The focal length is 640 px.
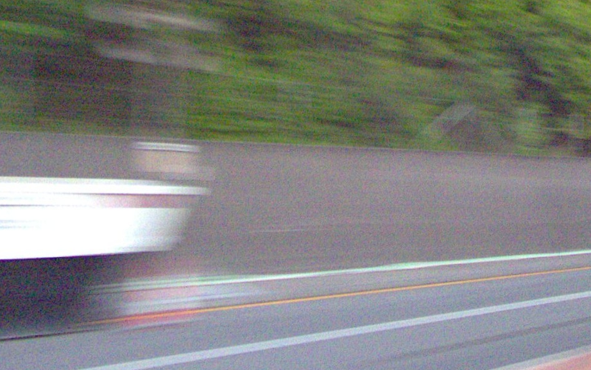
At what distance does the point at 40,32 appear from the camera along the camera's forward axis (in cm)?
1091

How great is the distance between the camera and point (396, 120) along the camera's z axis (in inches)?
587

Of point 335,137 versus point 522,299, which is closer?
point 522,299

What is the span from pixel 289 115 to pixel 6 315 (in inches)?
298

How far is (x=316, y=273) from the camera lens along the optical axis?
1079 centimetres

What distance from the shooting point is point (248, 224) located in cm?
1068

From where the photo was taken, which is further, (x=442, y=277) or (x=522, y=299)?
(x=442, y=277)

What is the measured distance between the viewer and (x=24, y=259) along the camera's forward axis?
693 cm

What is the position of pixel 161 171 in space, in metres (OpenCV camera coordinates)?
(-1.97, -0.20, 10.12)

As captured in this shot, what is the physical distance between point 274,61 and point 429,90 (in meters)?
4.65

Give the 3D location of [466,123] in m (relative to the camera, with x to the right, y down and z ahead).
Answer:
(5.23, -1.81, 18.99)

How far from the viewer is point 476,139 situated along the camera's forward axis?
17.0 m

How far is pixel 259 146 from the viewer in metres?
10.9

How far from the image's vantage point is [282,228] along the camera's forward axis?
1098 centimetres

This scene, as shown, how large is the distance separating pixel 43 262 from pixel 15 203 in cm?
63

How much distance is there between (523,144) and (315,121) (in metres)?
5.73

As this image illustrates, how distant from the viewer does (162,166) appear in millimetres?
10119

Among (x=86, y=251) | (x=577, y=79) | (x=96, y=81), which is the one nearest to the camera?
(x=86, y=251)

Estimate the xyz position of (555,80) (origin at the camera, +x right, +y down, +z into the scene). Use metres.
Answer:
(9.02, -3.51, 21.07)

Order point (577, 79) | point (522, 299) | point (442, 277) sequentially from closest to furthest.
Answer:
point (522, 299) < point (442, 277) < point (577, 79)

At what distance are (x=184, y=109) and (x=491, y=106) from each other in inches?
441

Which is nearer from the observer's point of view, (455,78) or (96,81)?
(96,81)

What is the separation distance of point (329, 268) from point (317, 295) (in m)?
1.70
